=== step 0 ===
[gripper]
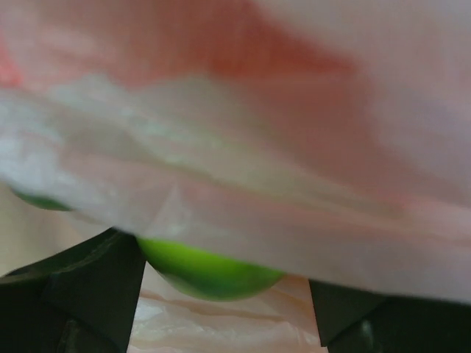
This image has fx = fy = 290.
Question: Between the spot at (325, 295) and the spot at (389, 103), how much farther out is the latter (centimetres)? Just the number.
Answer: 5.0

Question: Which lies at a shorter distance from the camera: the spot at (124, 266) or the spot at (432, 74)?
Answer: spot at (124, 266)

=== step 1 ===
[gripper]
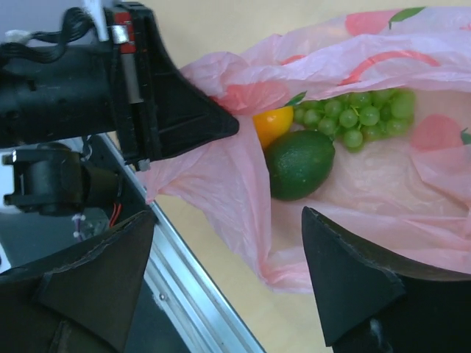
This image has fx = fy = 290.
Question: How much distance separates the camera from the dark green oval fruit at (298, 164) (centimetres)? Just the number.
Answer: 28.6

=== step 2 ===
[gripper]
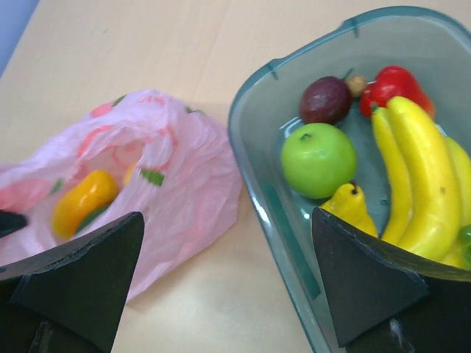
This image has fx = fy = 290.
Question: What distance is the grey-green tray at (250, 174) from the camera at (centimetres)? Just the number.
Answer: 30.5

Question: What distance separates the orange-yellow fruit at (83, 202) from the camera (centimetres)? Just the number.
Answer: 32.2

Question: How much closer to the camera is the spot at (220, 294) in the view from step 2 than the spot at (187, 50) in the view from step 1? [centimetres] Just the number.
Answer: 7.2

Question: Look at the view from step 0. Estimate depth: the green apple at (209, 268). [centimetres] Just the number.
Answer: 10.6

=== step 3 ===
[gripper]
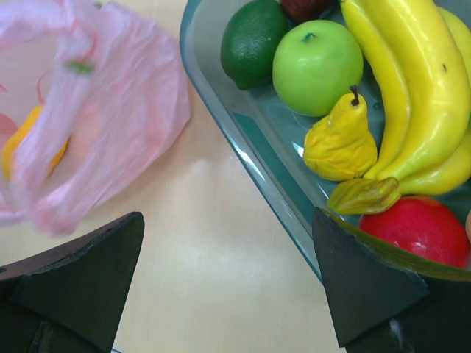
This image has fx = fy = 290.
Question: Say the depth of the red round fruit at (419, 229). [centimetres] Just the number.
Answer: 20.2

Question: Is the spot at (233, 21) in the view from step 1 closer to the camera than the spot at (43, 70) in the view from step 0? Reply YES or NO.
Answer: NO.

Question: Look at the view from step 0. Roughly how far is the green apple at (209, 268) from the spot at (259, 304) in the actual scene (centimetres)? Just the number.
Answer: 9.2

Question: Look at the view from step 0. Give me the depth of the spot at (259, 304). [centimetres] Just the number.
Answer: 18.2

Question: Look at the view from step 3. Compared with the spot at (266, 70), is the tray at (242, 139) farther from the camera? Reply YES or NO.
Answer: NO.

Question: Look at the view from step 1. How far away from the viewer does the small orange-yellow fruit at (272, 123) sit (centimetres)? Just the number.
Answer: 30.0

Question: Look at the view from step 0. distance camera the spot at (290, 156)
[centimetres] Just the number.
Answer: 16.9

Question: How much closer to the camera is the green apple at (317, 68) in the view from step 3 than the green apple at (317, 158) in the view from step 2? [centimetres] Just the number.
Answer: 5.5

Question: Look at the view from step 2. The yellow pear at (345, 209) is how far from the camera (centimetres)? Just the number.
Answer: 26.5

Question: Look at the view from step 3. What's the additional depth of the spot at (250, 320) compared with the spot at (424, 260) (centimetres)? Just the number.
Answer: 24.0

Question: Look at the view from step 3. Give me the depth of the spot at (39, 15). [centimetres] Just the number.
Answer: 25.5

